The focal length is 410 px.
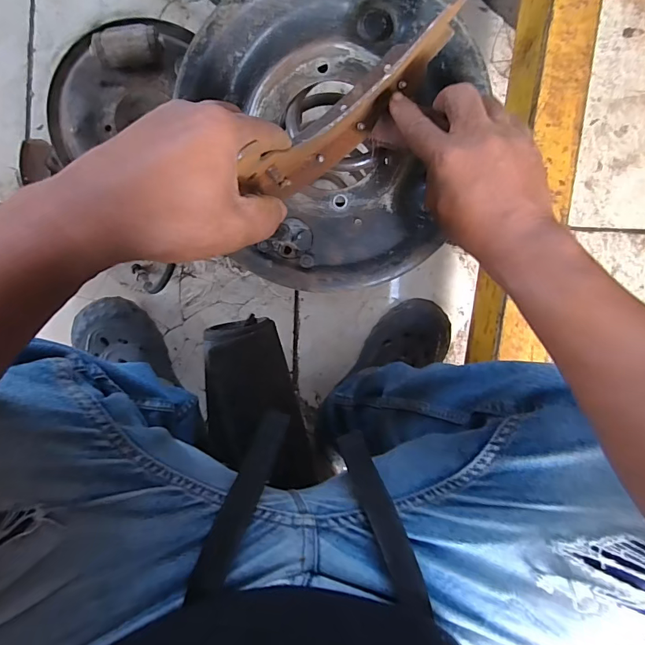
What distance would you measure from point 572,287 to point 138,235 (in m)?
0.253

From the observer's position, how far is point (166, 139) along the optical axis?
174mm

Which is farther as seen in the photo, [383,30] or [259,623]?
[383,30]

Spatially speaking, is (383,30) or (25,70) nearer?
(383,30)

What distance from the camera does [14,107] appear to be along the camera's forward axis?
1.777ft

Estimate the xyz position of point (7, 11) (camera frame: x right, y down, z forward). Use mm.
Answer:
(-455, -448, 518)

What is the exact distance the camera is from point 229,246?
0.200 metres

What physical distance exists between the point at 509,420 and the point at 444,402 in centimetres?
11.4

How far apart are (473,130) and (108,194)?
235 mm

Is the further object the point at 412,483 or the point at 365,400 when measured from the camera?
the point at 365,400

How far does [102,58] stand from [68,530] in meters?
0.539

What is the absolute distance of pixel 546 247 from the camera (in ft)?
0.885

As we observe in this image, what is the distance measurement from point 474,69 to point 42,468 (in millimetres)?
422

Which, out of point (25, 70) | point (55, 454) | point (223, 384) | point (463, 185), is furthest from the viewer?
point (25, 70)

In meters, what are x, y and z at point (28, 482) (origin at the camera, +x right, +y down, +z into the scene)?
(-0.168, 0.089, 0.234)

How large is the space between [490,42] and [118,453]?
78.4 cm

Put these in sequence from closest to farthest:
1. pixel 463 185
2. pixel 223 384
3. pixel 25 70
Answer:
pixel 463 185 → pixel 223 384 → pixel 25 70

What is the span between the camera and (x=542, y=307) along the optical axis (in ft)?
0.893

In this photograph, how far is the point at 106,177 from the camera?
16.2cm

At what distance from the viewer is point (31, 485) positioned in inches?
9.26

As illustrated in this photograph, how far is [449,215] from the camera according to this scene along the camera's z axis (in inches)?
11.39

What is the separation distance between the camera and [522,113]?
0.517m

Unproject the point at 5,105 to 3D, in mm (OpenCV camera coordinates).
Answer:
(-462, -316, 538)
